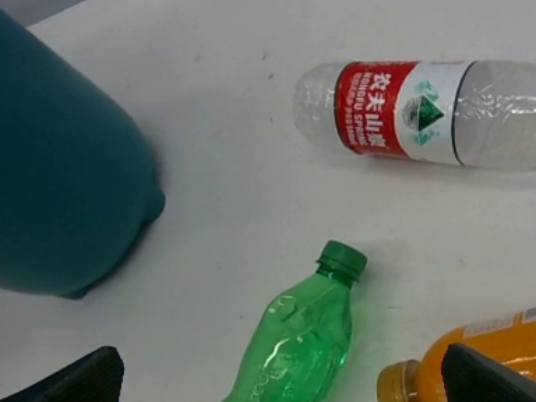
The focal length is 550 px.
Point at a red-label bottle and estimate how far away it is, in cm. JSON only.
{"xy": [479, 112], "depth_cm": 31.5}
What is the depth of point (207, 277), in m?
0.464
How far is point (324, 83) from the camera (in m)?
0.377
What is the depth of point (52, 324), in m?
0.554
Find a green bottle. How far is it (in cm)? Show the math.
Location: (288, 380)
Endpoints: (252, 339), (334, 381)
Size in pixels = √((334 − 252)² + (381 − 339)²) = 92 px
Actual size ≈ 6.0 cm
Distance = focal length × actual size ÷ size in pixels = 550 × 6.0 ÷ 92 = 35.9 cm
